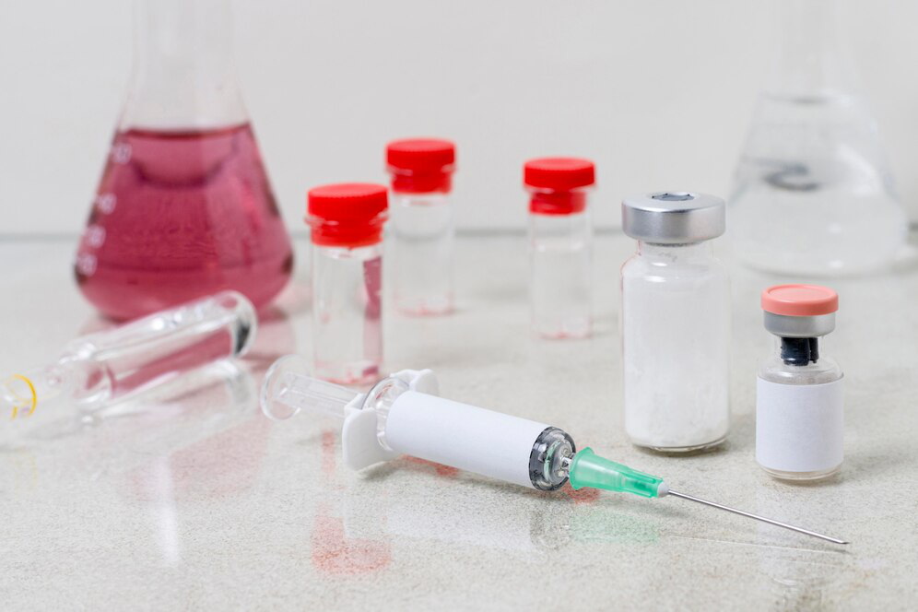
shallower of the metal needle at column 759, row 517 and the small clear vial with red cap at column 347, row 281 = metal needle
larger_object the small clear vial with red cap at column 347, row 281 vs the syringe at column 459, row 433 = syringe
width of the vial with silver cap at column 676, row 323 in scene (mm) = 22
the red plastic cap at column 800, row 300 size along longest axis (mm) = 14
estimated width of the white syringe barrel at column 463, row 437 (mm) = 13
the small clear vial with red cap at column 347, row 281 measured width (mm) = 16
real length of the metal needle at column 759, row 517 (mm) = 34
